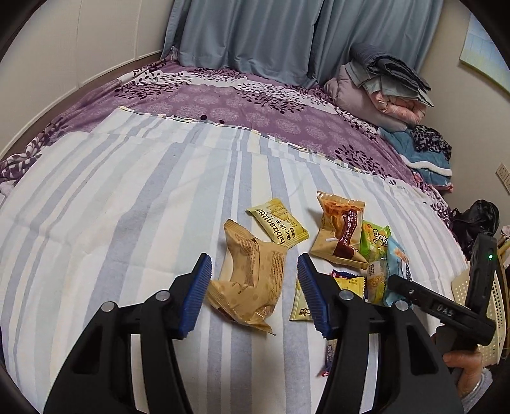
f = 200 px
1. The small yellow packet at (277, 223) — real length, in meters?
around 0.068 meters
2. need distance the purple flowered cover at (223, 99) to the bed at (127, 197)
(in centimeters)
around 61.1 centimeters
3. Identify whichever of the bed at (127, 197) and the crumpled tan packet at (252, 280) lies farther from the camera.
the bed
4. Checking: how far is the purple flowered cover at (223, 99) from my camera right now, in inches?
around 26.4 inches
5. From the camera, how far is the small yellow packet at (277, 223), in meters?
around 0.238 meters
